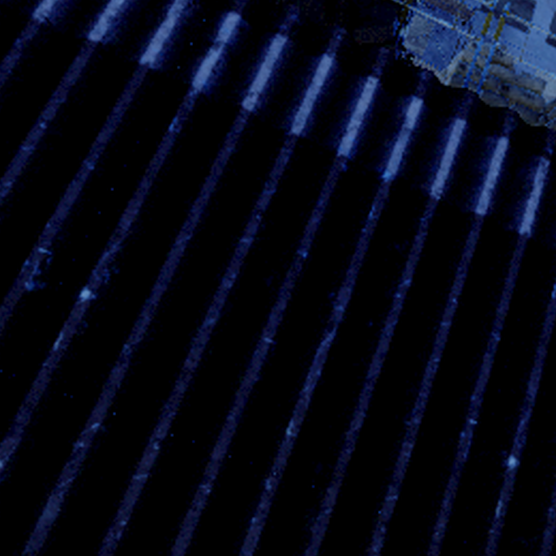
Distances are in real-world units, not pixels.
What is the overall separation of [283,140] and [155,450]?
2.80 m

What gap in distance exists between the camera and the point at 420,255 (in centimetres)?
648

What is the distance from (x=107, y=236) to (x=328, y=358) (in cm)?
216

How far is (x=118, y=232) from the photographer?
6157 millimetres

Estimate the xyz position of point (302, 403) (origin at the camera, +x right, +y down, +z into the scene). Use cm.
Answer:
(26, 100, 623)

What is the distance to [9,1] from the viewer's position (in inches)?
248

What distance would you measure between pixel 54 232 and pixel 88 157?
68cm

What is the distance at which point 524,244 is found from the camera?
21.7 ft

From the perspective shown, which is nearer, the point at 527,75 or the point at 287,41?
the point at 287,41

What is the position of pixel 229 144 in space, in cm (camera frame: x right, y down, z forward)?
(-43, -126, 634)

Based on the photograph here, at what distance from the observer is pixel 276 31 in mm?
6500

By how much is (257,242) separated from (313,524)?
236 centimetres

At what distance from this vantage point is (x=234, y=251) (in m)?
6.27

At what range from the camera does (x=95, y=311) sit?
242 inches

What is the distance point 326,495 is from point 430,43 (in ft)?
99.5

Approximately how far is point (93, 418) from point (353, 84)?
3708mm

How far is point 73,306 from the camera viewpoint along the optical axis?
19.9ft

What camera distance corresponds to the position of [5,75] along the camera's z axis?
20.2ft

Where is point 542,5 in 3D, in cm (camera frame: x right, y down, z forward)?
(1426, -1469, 3341)
